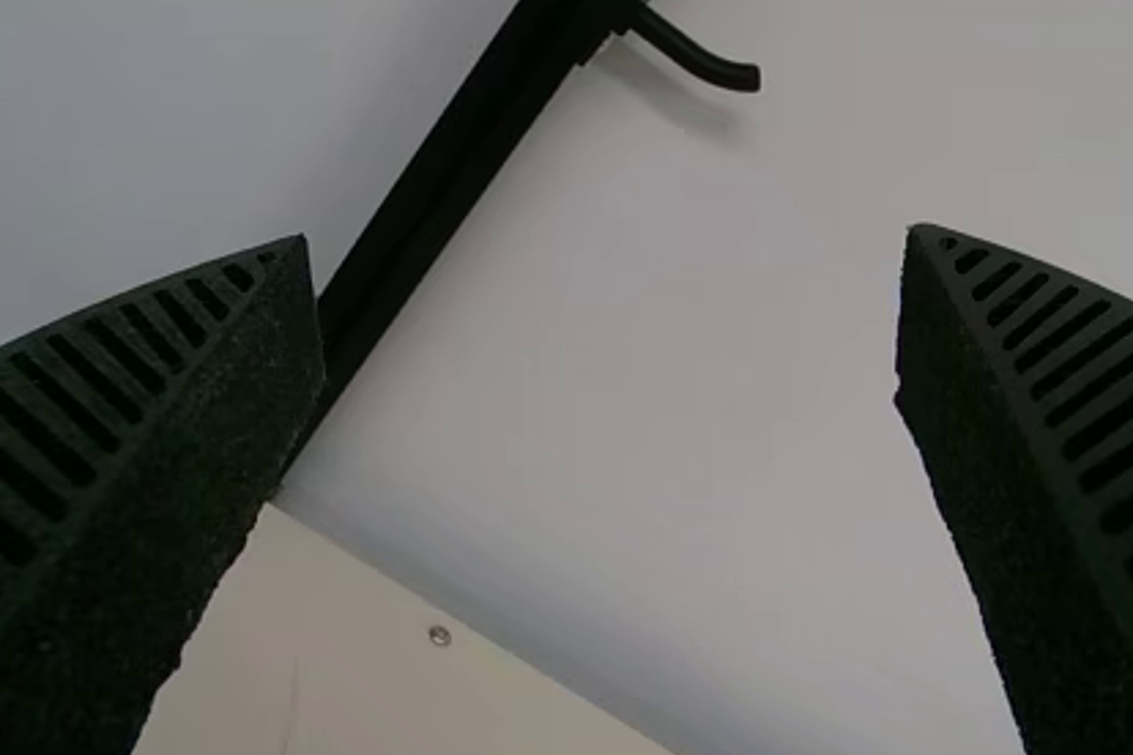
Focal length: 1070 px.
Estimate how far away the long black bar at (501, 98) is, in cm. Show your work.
Real size ≈ 4.0 cm
Opposite edges: (470, 77), (535, 122)
Size in the image = sqrt((535 - 470)^2 + (122 - 77)^2) = 79 px
Distance = focal length * real size / size in the image = 1070 * 4.0 / 79 = 54.2 cm
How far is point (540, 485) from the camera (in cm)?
65.6
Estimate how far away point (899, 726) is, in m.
0.703
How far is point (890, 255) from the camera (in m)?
0.598
